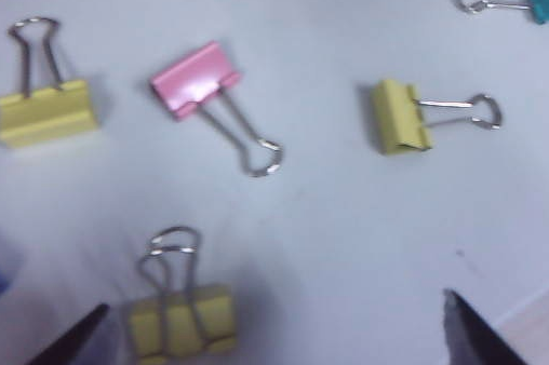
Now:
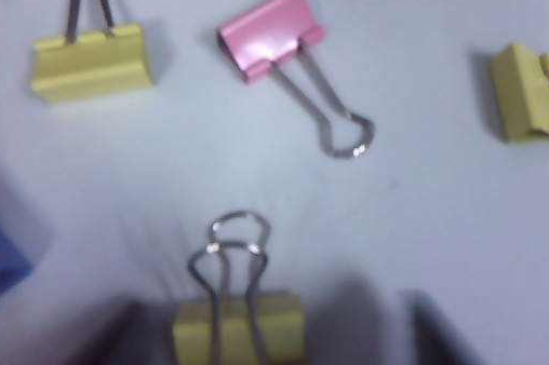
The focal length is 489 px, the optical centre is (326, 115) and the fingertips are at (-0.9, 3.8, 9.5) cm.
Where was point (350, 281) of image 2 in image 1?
[268, 272]
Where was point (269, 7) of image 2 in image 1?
[192, 59]
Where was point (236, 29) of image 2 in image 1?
[165, 79]
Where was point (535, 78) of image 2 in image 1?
[403, 104]
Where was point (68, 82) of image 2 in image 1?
[28, 131]
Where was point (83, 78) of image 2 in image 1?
[41, 127]
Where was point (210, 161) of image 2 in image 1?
[149, 187]
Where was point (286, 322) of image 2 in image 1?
[218, 304]
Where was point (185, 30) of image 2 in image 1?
[122, 81]
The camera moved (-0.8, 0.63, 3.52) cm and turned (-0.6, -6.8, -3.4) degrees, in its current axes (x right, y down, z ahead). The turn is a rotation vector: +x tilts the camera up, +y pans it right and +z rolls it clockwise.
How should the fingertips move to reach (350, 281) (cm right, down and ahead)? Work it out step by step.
Match in image 1: (268, 272)
Lens distortion: small
With the camera's turn undone = (268, 272) rotated by (0.6, 6.8, 3.4) degrees = (317, 263)
Disparity in x = 317 − 350 = -33 px
Pixels from centre = 317 − 326 = -9 px
Depth = (focal length × move right − pixels from centre × move ahead) ÷ disparity = (489 × (-0.8) − (-9) × 3.52) ÷ (-33) = (-391.2 − (-31.68)) ÷ (-33) = -359.52 ÷ (-33) = 10.9 cm
Right of the camera = (x − centre x) × depth ÷ focal length = (350 − 326) × 10.9 ÷ 489 = 0.5 cm
Down from the camera = (y − centre y) × depth ÷ focal length = (281 − 115) × 10.9 ÷ 489 = 3.7 cm
From the fingertips = (right, down, depth) − fingertips = (0.5, 3.7, 10.9) − (-0.9, 3.8, 9.5) = (1.4, -0.1, 1.4) cm
Would closing now pinch that exact spot? maybe
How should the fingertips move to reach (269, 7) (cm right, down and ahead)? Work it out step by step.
Match in image 1: (192, 59)
Lens distortion: small
With the camera's turn undone = (192, 59) rotated by (0.6, 6.8, 3.4) degrees = (256, 49)
Disparity in y = 49 − 7 = 42 px
Pixels from centre = 49 − 115 = -66 px
Depth = (focal length × move down − pixels from centre × move ahead) ÷ disparity = (489 × 0.63 − (-66) × 3.52) ÷ 42 = (308.07 − (-232.32)) ÷ 42 = 540.39 ÷ 42 = 12.9 cm
Right of the camera = (x − centre x) × depth ÷ focal length = (269 − 326) × 12.9 ÷ 489 = -1.5 cm
Down from the camera = (y − centre y) × depth ÷ focal length = (7 − 115) × 12.9 ÷ 489 = -2.8 cm
From the fingertips = (right, down, depth) − fingertips = (-1.5, -2.8, 12.9) − (-0.9, 3.8, 9.5) = (-0.6, -6.6, 3.4) cm
Would closing now pinch that exact spot? no
